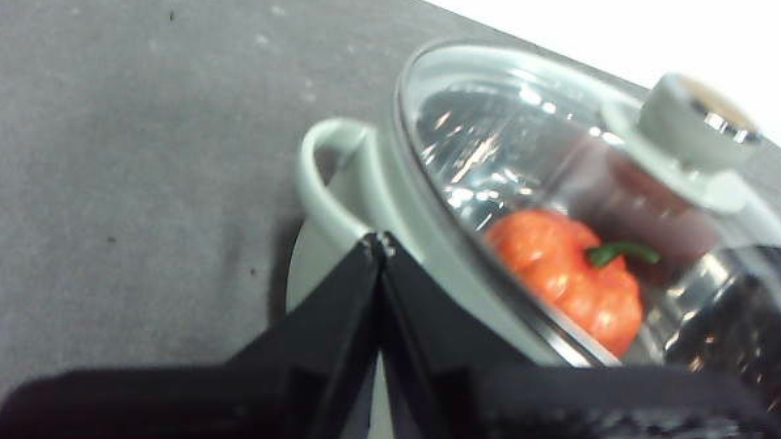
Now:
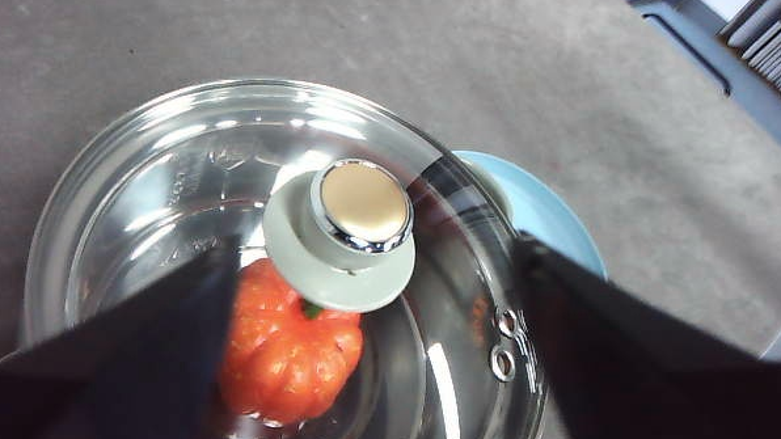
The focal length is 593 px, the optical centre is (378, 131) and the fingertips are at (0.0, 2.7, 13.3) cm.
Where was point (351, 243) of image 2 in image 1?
[707, 120]
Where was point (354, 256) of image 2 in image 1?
[706, 134]
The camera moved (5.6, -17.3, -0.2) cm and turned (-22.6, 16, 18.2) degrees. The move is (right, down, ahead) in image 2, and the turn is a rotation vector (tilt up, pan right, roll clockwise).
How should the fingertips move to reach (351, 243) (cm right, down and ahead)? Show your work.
Same point in image 1: (707, 120)
Lens distortion: small
Without the rotation = (707, 120) rotated by (22.6, -16, -18.2) degrees = (484, -193)
Shift in y = -193 - 243 = -436 px
Pixels from centre = -193 - 131 = -324 px
Depth = (focal length * move down - pixels from centre * move ahead) / shift = (593 * (-17.3) - (-324) * (-0.2)) / (-436) = (-10258.9 - 64.8) / (-436) = -10323.7 / (-436) = 23.7 cm
Right of the camera = (x - centre x) * depth / focal length = (351 - 378) * 23.7 / 593 = -1.1 cm
Down from the camera = (y - centre y) * depth / focal length = (243 - 131) * 23.7 / 593 = 4.5 cm
From the fingertips = (right, down, depth) - fingertips = (-1.1, 4.5, 23.7) - (0.0, 2.7, 13.3) = (-1.1, 1.8, 10.4) cm
Would closing now pinch that exact spot? no
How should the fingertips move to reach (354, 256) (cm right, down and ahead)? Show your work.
Same point in image 1: (706, 134)
Lens distortion: small
Without the rotation = (706, 134) rotated by (22.6, -16, -18.2) degrees = (485, -178)
Shift in y = -178 - 256 = -434 px
Pixels from centre = -178 - 131 = -309 px
Depth = (focal length * move down - pixels from centre * move ahead) / shift = (593 * (-17.3) - (-309) * (-0.2)) / (-434) = (-10258.9 - 61.8) / (-434) = -10320.7 / (-434) = 23.8 cm
Right of the camera = (x - centre x) * depth / focal length = (354 - 378) * 23.8 / 593 = -1.0 cm
Down from the camera = (y - centre y) * depth / focal length = (256 - 131) * 23.8 / 593 = 5.0 cm
From the fingertips = (right, down, depth) - fingertips = (-1.0, 5.0, 23.8) - (0.0, 2.7, 13.3) = (-1.0, 2.3, 10.5) cm
Would closing now pinch that exact spot? no
